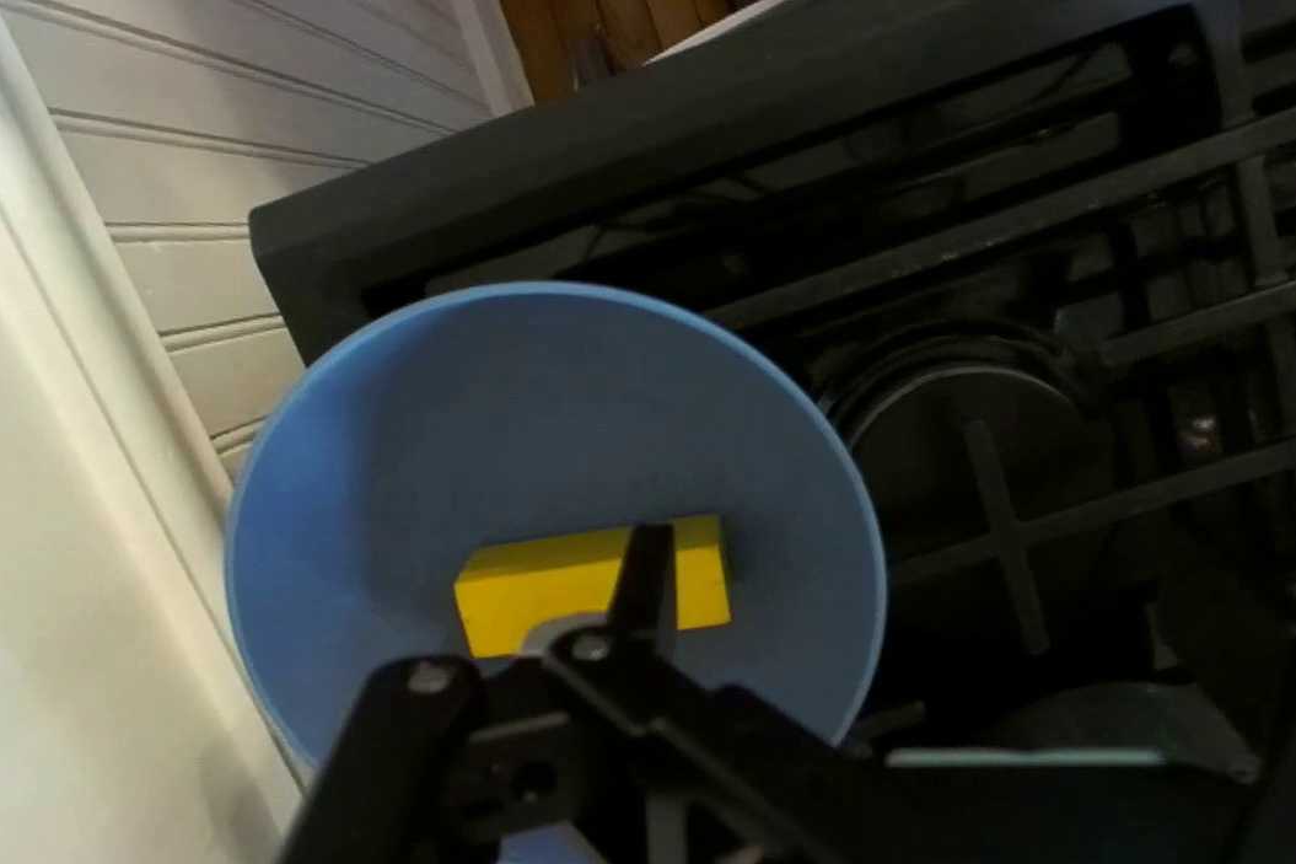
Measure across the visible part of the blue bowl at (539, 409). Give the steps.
Real span: about 16.3 cm
Opposite edges: (228, 533), (870, 502)
Span in pixels = sqrt((870 - 228)^2 + (533 - 502)^2) = 643 px
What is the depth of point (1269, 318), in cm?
28.8
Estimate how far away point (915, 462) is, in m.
0.33
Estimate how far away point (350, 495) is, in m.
0.27
